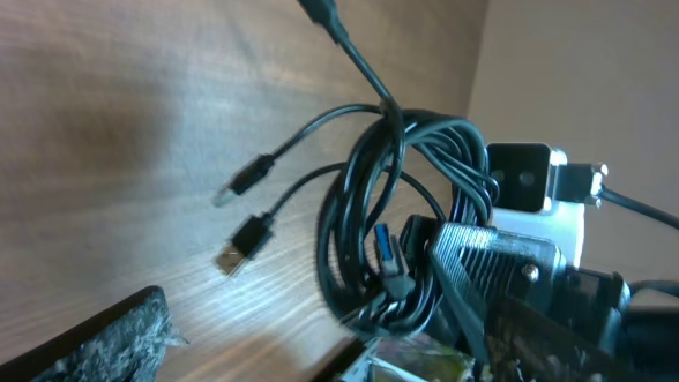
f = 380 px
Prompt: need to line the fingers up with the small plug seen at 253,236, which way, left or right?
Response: Left

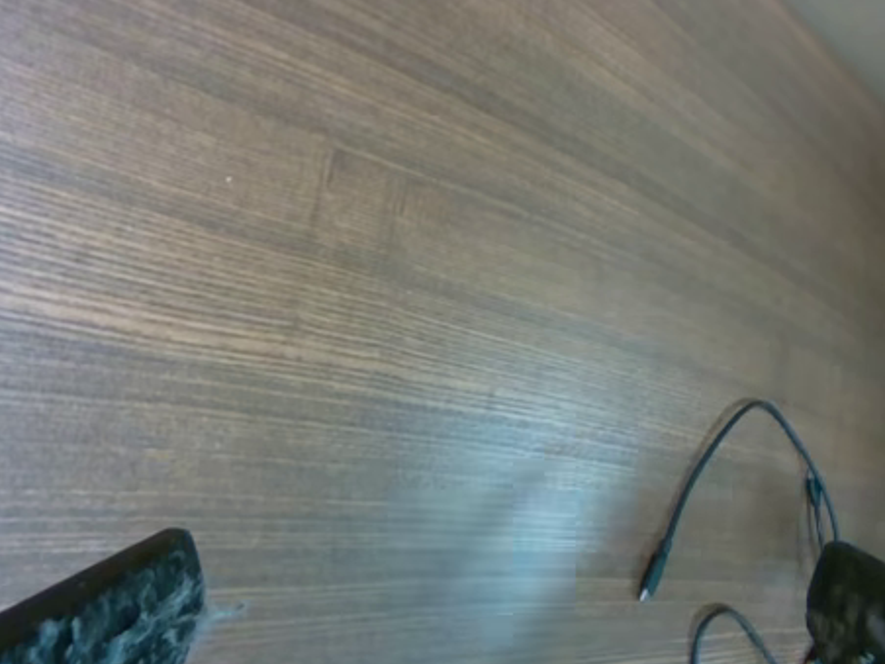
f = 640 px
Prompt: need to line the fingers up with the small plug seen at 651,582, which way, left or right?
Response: Right

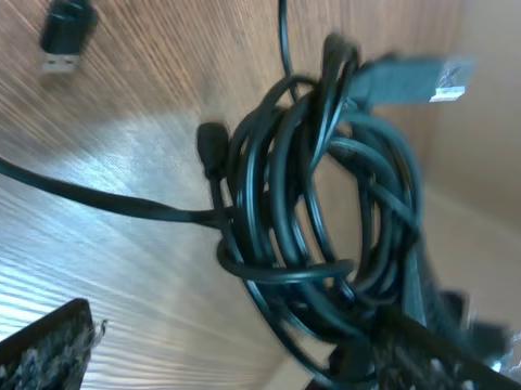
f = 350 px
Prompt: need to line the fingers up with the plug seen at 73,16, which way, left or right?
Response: Left

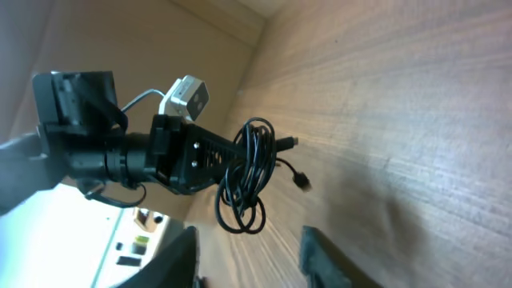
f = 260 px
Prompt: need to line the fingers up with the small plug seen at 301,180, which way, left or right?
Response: Right

